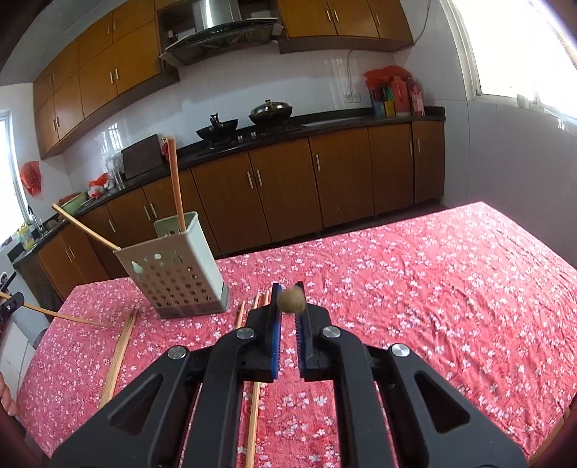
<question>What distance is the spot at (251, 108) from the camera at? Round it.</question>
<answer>166 cm.</answer>
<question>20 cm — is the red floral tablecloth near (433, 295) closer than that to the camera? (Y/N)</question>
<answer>N.</answer>
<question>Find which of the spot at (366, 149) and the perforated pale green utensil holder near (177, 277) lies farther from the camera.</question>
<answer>The spot at (366, 149).</answer>
